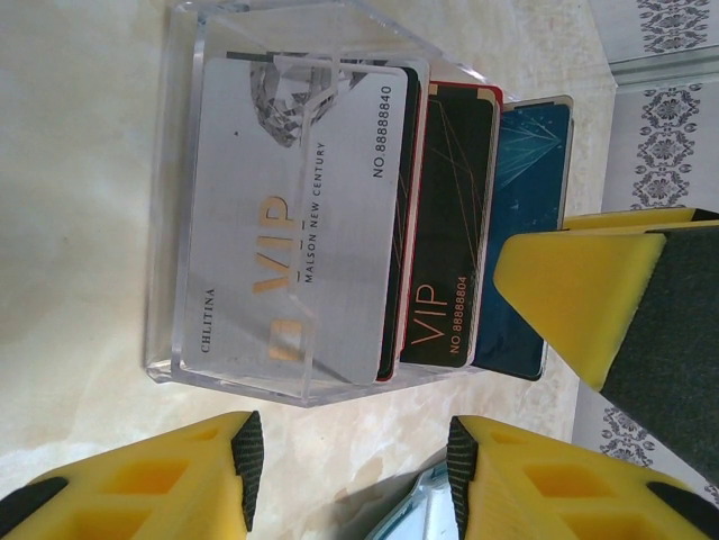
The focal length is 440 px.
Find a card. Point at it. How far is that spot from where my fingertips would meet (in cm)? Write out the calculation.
Where the fingertips would meet: at (355, 435), depth ≈ 9.4 cm
Card: at (463, 113), depth ≈ 14.0 cm
Forward = object depth − fingertip depth = 14.0 − 9.4 = 4.6 cm
Right of the fingertips ≈ 3.5 cm
Down from the fingertips ≈ -8.5 cm
Straight-line distance = √(forward² + right² + down²) = √(4.6² + 3.5² + (-8.5)²) = 10.3 cm
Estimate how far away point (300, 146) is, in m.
0.123
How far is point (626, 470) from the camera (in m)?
0.066
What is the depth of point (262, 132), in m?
0.123
